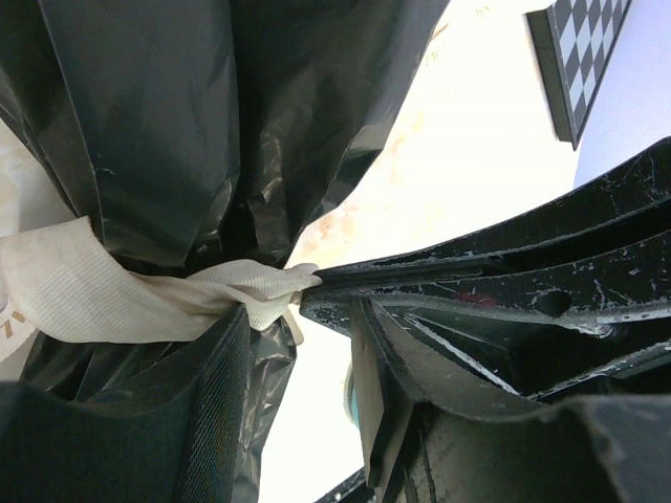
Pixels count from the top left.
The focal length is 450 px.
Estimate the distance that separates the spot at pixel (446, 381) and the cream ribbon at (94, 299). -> 96 millimeters
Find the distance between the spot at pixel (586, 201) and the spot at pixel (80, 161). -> Around 147 millimeters, point to point.
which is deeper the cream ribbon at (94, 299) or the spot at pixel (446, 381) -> The cream ribbon at (94, 299) is further.
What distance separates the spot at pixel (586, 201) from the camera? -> Close to 136 millimeters.
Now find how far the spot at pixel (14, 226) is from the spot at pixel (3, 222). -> About 3 millimeters, straight-line.
